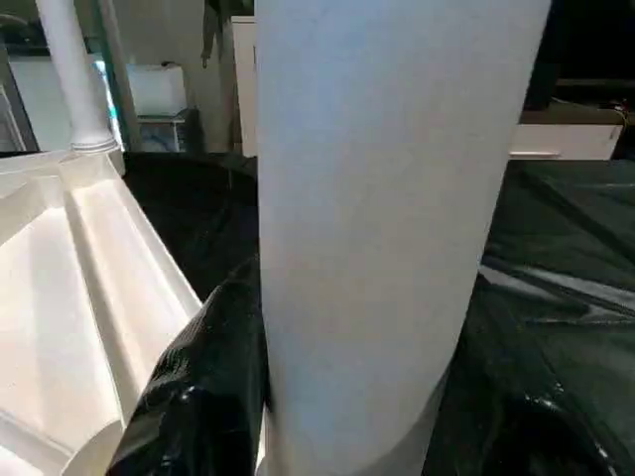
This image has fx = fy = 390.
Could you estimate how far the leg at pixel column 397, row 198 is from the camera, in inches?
Roughly 2.0 in
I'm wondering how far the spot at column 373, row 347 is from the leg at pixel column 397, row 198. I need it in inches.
Roughly 1.0 in
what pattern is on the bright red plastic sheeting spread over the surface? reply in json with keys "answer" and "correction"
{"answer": null, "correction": "the plastic sheeting is black, not bright red, and it looks plain"}
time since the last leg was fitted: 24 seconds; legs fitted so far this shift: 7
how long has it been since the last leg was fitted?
24 seconds
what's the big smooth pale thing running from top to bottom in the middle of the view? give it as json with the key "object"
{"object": "a white post, like a table leg"}
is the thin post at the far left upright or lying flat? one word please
upright
